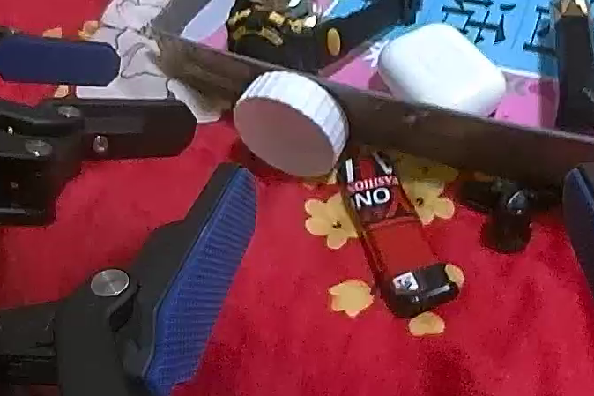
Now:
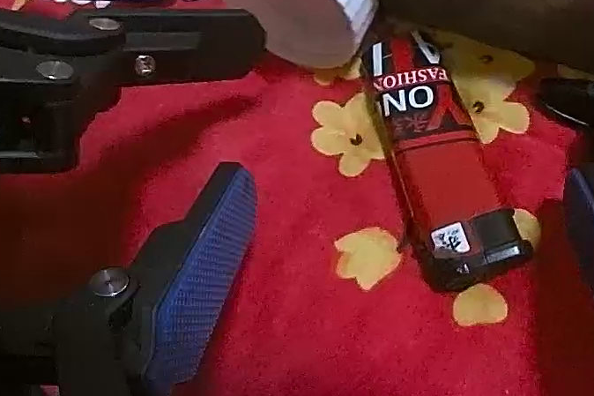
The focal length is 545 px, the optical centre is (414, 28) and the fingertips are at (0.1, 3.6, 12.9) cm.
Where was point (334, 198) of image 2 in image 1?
[324, 263]
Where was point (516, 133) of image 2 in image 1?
[445, 218]
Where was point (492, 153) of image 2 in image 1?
[429, 230]
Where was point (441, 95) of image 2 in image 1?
[394, 194]
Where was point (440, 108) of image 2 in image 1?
[394, 202]
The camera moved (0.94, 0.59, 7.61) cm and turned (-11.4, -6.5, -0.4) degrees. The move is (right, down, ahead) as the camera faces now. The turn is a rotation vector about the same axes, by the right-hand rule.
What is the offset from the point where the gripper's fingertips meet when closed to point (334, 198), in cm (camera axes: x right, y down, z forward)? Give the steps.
In image 1: (324, 263)
Lens distortion: too large to triangulate
Depth ≈ 13.9 cm
Right of the camera ≈ -2.1 cm
Down from the camera ≈ 4.5 cm
From the fingertips = (right, down, depth) − fingertips = (-2.1, 4.5, 13.9) − (0.1, 3.6, 12.9) = (-2.2, 0.9, 1.0) cm
Between the fingers? maybe
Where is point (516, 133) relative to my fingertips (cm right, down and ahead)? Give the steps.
In image 1: (445, 218)
Lens distortion: too large to triangulate
Depth ≈ 14.6 cm
Right of the camera = (x − centre x) × depth ÷ focal length = (516 − 414) × 14.6 ÷ 545 = 2.7 cm
Down from the camera = (y − centre y) × depth ÷ focal length = (133 − 28) × 14.6 ÷ 545 = 2.8 cm
From the fingertips = (right, down, depth) − fingertips = (2.7, 2.8, 14.6) − (0.1, 3.6, 12.9) = (2.6, -0.8, 1.7) cm
Between the fingers? no
